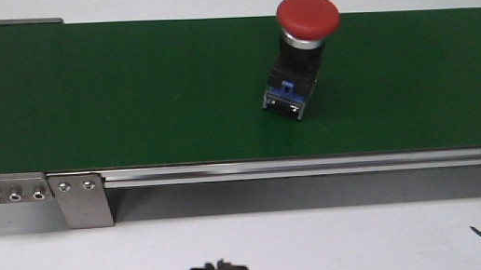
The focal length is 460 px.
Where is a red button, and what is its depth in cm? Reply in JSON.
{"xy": [309, 17], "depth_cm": 27.1}
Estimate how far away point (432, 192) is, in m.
0.384
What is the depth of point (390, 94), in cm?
34.2
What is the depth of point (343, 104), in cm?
33.5
